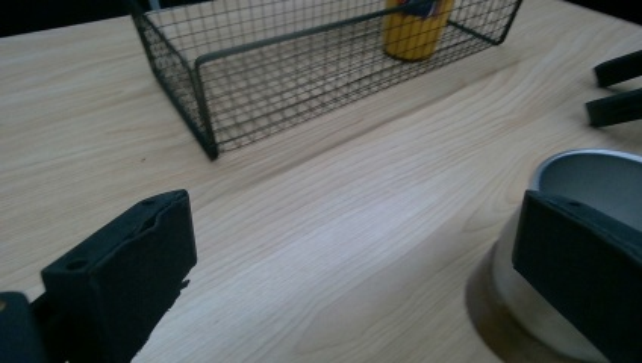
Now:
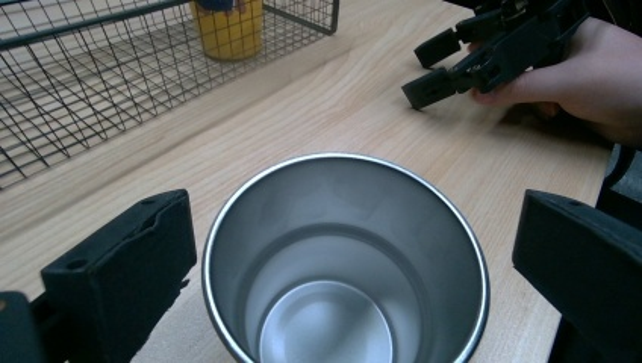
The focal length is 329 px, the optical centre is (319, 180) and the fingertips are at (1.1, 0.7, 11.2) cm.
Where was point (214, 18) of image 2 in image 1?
[411, 27]
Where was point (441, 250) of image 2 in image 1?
out of view
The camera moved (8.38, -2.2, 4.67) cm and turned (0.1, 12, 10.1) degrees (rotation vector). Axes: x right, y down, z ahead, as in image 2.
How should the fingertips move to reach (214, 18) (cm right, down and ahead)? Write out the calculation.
Match in image 1: (411, 27)
Lens distortion: small
Corrected for the turn = (411, 27) rotated by (-0.1, -12, -10.1) degrees = (313, 24)
Shift in x = 313 − 214 = 99 px
Pixels from centre = 313 − 319 = -6 px
Depth = (focal length × move right − pixels from centre × move ahead) ÷ shift = (329 × 8.38 − (-6) × 4.67) ÷ 99 = (2757.02 − (-28.02)) ÷ 99 = 2785.04 ÷ 99 = 28.1 cm
Right of the camera ≈ -9.1 cm
Down from the camera ≈ -14.0 cm
Offset = (right, down, depth) − fingertips = (-9.1, -14.0, 28.1) − (1.1, 0.7, 11.2) = (-10.2, -14.7, 16.9) cm
Would the fingertips close on that exact spot? no
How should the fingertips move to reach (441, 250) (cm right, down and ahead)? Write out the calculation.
Match in image 1: out of view, so can't triangulate
Depth ≈ 11.4 cm
Right of the camera = (x − centre x) × depth ÷ focal length = (441 − 319) × 11.4 ÷ 329 = 4.2 cm
Down from the camera = (y − centre y) × depth ÷ focal length = (250 − 180) × 11.4 ÷ 329 = 2.4 cm
Offset = (right, down, depth) − fingertips = (4.2, 2.4, 11.4) − (1.1, 0.7, 11.2) = (3.1, 1.7, 0.2) cm
Would the fingertips close on that exact spot? maybe
